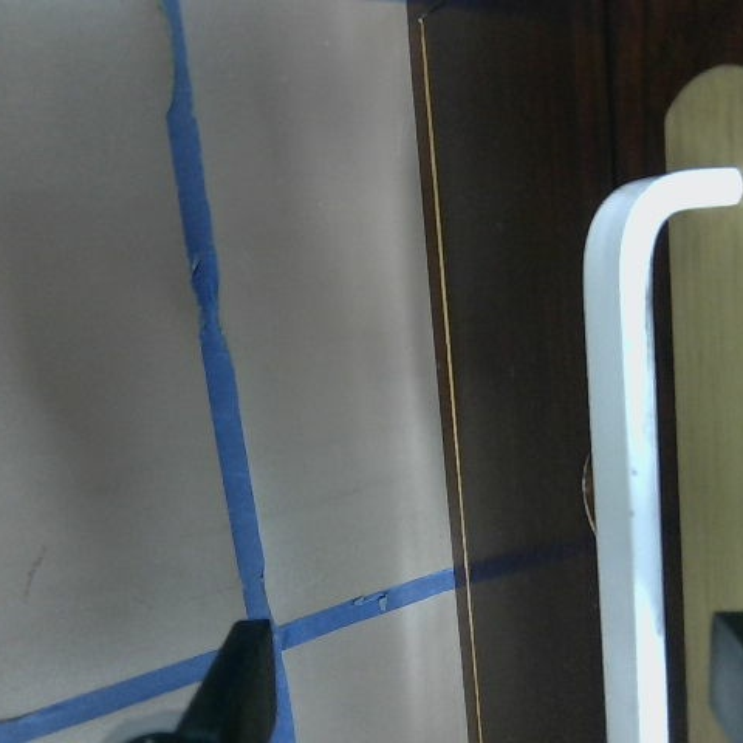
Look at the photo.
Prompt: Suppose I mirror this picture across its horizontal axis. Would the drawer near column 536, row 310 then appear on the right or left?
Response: right

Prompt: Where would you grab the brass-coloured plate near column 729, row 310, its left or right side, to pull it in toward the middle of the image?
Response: left

